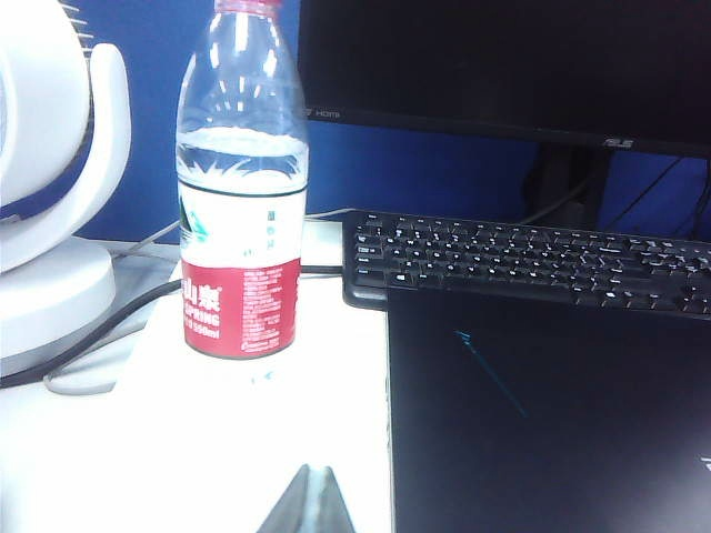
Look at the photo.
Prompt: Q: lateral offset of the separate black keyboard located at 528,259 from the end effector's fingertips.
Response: right: 162 millimetres

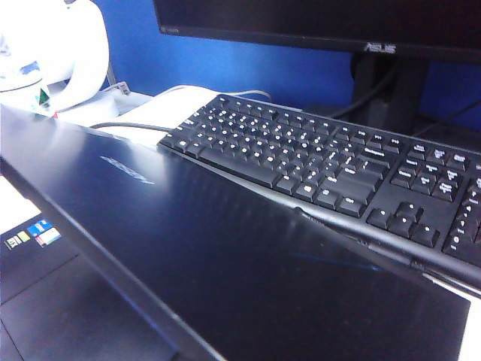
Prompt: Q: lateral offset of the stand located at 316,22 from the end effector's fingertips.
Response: right: 76 millimetres

